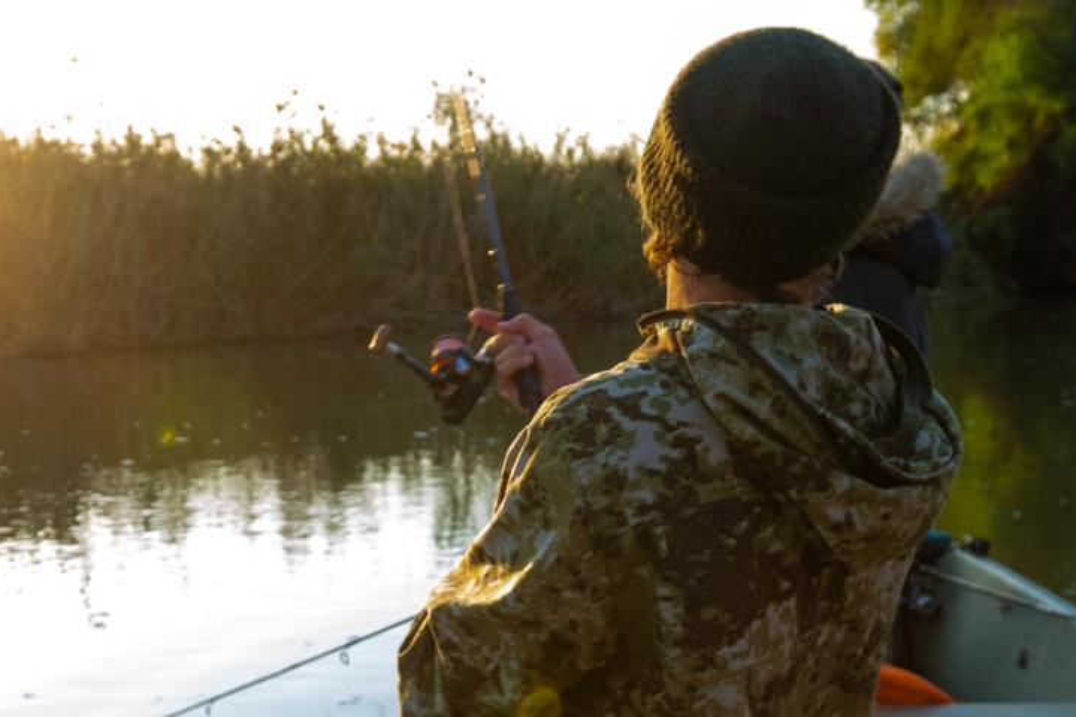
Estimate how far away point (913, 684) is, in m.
3.75
